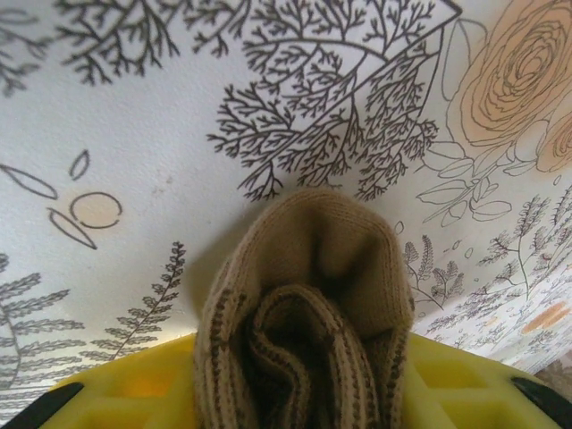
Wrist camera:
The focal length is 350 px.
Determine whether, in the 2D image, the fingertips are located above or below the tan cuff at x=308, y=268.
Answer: Below.
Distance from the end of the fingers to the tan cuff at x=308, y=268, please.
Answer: 25 millimeters.
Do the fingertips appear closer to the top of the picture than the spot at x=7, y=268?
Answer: No.
